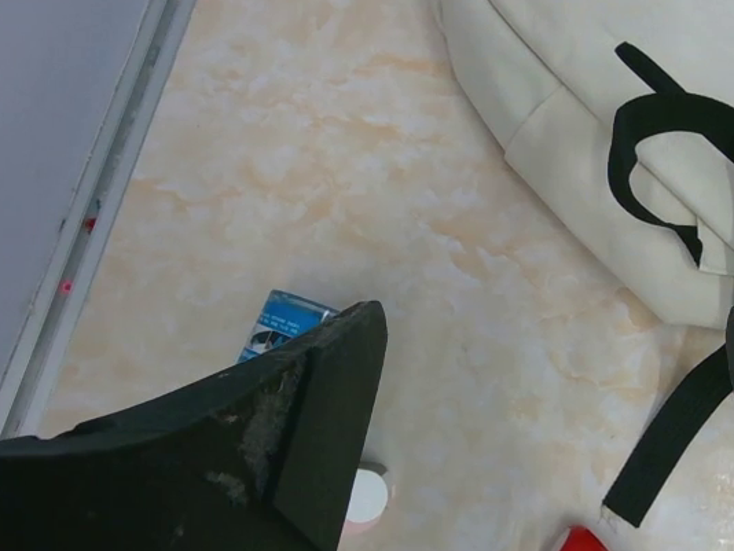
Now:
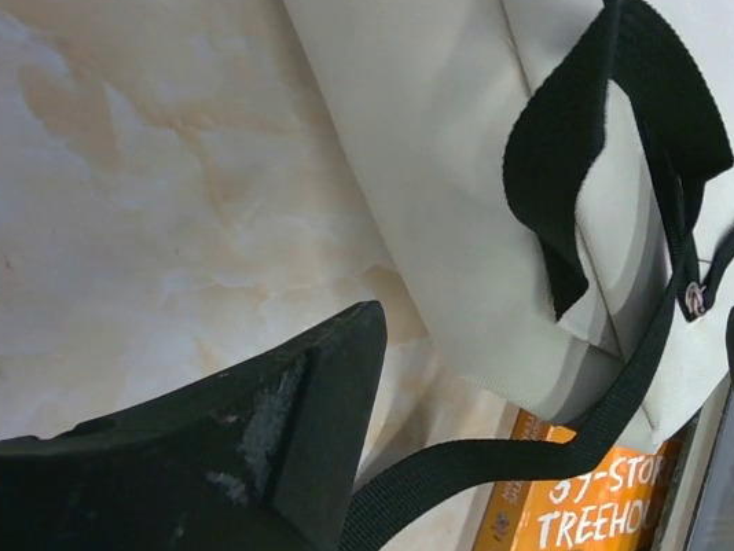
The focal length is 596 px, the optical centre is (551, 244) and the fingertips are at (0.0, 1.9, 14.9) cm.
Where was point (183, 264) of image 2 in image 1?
[527, 311]
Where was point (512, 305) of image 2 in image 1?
[673, 270]
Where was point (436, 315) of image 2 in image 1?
[647, 297]
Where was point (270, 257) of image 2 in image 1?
[562, 298]
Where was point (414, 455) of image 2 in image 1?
[677, 389]
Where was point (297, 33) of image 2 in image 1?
[534, 190]
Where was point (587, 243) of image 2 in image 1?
[704, 221]
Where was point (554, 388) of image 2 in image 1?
[719, 308]
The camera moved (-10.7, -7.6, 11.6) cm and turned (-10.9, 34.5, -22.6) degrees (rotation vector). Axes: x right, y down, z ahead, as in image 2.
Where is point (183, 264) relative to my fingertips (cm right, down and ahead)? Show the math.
In image 1: (527, 311)
Lens distortion: small
Corrected for the turn = (527, 311) rotated by (10.9, -34.5, 22.6) degrees = (108, 96)
Disparity in y = 96 - 264 = -168 px
Pixels from centre = 96 - 244 = -148 px
Depth = (focal length * move down - pixels from centre * move ahead) / disparity = (596 * (-7.6) - (-148) * 11.6) / (-168) = (-4529.6 - (-1716.8)) / (-168) = -2812.8 / (-168) = 16.7 cm
Right of the camera = (x - centre x) * depth / focal length = (183 - 551) * 16.7 / 596 = -10.3 cm
Down from the camera = (y - centre y) * depth / focal length = (264 - 244) * 16.7 / 596 = 0.6 cm
From the fingertips = (right, down, depth) - fingertips = (-10.3, 0.6, 16.7) - (0.0, 1.9, 14.9) = (-10.3, -1.3, 1.8) cm
Between the fingers? no
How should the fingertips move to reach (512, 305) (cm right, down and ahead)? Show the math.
In image 1: (673, 270)
Lens distortion: small
Corrected for the turn = (673, 270) rotated by (10.9, -34.5, 22.6) degrees = (310, 126)
Disparity in x = 310 - 512 = -202 px
Pixels from centre = 310 - 551 = -241 px
Depth = (focal length * move right - pixels from centre * move ahead) / disparity = (596 * (-10.7) - (-241) * 11.6) / (-202) = (-6377.2 - (-2795.6)) / (-202) = -3581.6 / (-202) = 17.7 cm
Right of the camera = (x - centre x) * depth / focal length = (512 - 551) * 17.7 / 596 = -1.2 cm
Down from the camera = (y - centre y) * depth / focal length = (305 - 244) * 17.7 / 596 = 1.8 cm
From the fingertips = (right, down, depth) - fingertips = (-1.2, 1.8, 17.7) - (0.0, 1.9, 14.9) = (-1.2, -0.1, 2.8) cm
Between the fingers? no
